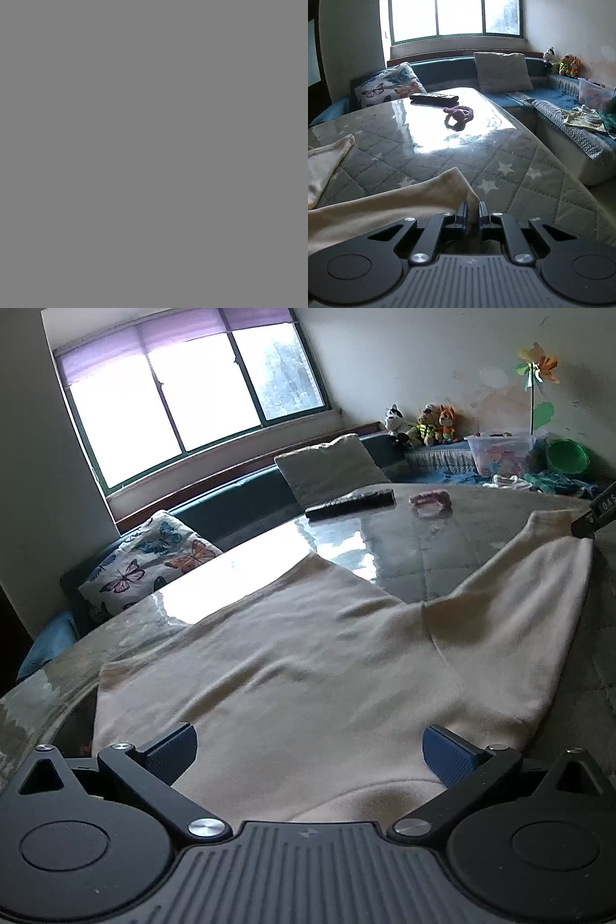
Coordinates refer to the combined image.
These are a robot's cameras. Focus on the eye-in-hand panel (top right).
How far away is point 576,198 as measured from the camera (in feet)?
0.54

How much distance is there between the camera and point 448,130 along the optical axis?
1.058 feet

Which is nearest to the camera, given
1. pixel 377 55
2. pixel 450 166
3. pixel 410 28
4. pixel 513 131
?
pixel 450 166

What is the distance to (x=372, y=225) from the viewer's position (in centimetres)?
13.9

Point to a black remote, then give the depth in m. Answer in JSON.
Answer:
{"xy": [433, 97], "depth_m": 0.468}

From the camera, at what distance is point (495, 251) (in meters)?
0.12

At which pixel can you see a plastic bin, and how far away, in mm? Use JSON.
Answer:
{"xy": [592, 93], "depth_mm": 1160}

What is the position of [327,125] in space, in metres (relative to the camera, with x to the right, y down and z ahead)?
(-0.465, -0.107, 0.471)

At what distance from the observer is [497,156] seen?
242mm

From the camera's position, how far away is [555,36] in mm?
1661

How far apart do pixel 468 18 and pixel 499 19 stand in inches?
19.81

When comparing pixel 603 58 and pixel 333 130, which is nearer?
pixel 333 130

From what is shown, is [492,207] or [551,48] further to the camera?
[551,48]

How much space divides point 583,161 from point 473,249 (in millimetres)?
1065

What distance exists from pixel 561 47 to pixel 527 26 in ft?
2.98

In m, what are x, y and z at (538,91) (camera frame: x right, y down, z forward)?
(0.817, -0.694, 1.691)

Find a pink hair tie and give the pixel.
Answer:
(458, 113)

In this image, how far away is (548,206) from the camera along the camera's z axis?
16.3 centimetres

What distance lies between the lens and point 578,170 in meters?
0.95

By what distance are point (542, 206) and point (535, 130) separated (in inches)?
54.71
